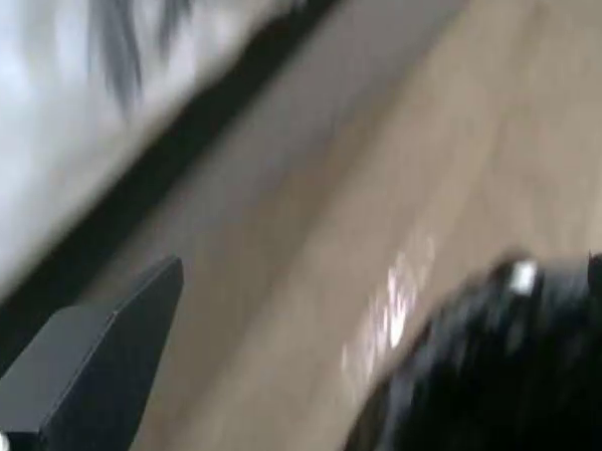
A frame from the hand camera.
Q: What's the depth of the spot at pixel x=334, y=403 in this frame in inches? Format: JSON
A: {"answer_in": 19.9}
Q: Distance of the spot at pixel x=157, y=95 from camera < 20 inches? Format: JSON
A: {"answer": true}
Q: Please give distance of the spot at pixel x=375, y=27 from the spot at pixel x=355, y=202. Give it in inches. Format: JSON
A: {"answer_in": 7.8}
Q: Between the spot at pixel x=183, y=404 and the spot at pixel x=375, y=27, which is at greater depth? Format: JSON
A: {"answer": "spot at pixel x=375, y=27"}
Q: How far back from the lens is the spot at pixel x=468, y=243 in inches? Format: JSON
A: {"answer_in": 24.4}
